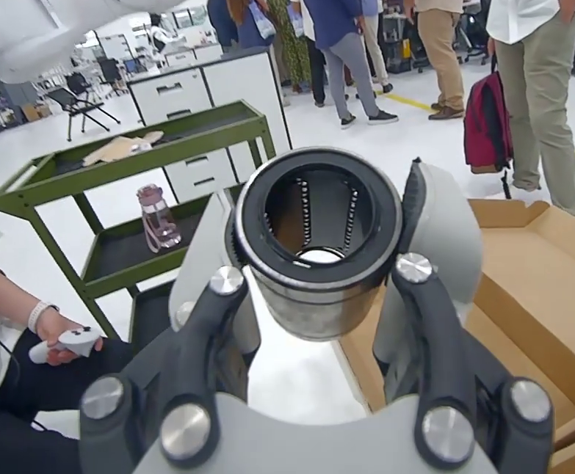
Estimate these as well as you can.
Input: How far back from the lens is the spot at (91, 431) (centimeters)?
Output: 7.1 cm
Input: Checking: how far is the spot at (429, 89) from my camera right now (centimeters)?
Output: 336.0 cm
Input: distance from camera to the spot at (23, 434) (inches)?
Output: 25.8 in
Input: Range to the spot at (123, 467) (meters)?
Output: 0.066 m
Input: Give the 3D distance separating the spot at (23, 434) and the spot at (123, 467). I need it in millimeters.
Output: 778 mm
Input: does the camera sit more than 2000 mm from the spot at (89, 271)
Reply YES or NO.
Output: NO
